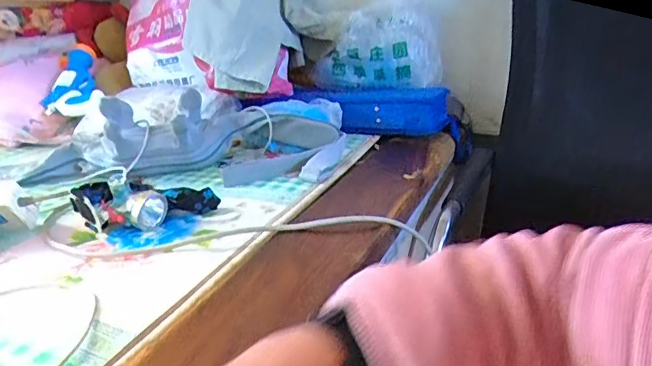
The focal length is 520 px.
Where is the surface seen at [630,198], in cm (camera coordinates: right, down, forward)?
(66.5, 3.4, 114.2)

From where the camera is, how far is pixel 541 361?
302mm

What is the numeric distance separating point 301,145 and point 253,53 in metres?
0.236

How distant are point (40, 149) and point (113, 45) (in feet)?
1.308

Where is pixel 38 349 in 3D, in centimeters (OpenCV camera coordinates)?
(-23.7, 13.8, 43.1)

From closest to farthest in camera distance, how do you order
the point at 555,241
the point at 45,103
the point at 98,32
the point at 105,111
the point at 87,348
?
the point at 555,241 → the point at 87,348 → the point at 105,111 → the point at 45,103 → the point at 98,32

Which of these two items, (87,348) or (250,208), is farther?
(250,208)

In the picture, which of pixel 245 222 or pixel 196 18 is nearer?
pixel 245 222

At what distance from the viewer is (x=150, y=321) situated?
0.482 metres

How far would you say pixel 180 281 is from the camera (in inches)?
21.25

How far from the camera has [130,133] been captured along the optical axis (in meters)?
0.850

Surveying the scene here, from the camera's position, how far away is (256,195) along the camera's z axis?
73.5cm

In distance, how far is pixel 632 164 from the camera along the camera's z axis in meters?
1.033

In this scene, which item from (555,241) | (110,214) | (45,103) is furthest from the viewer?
(45,103)

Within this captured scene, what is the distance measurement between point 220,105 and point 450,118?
44.8 cm

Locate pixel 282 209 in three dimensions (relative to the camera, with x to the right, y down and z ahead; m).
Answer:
(-0.057, 0.035, 0.698)

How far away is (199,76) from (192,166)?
286mm

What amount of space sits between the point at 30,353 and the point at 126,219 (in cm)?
22.9

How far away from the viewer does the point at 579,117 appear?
2.772ft

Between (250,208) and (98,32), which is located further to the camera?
(98,32)

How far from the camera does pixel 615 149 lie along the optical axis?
3.179 ft

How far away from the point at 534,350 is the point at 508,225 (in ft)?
2.844

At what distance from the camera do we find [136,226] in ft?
2.110
